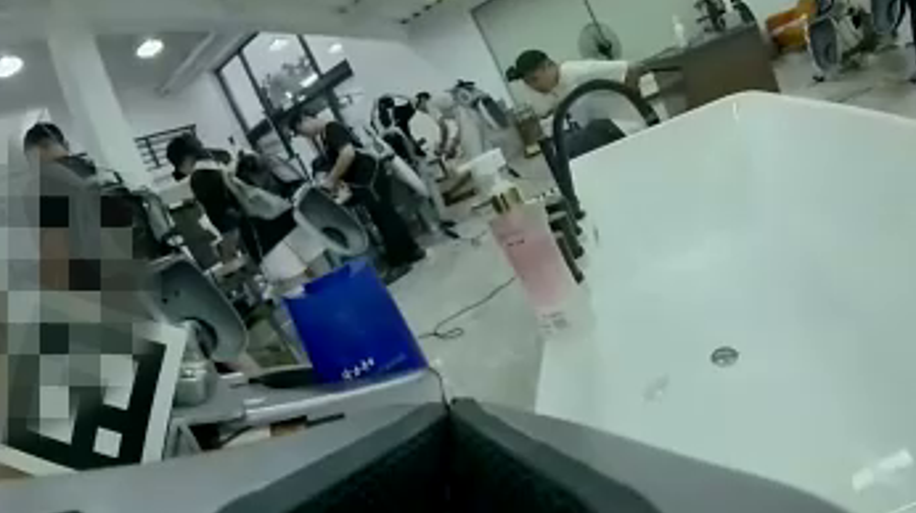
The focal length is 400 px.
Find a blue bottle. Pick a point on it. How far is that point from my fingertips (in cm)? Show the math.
Where the fingertips would meet: pixel (427, 391), depth ~ 10.7 cm
Blue bottle: pixel (350, 321), depth ~ 19.3 cm
Forward = object depth - fingertip depth = 19.3 - 10.7 = 8.6 cm
Right of the fingertips ~ -4.4 cm
Down from the fingertips ~ 0.6 cm
Distance = sqrt(forward**2 + right**2 + down**2) = sqrt(8.6**2 + (-4.4)**2 + 0.6**2) = 9.7 cm
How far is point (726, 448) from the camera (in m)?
0.63
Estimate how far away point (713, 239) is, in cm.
125.5
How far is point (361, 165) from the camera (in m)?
2.89
